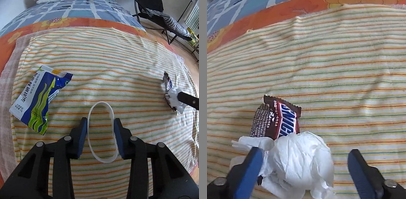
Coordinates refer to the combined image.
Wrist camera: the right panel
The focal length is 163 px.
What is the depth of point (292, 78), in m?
0.190
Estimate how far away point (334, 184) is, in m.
0.129
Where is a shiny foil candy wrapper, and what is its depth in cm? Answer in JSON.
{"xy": [279, 121], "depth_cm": 14.4}
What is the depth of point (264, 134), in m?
0.137
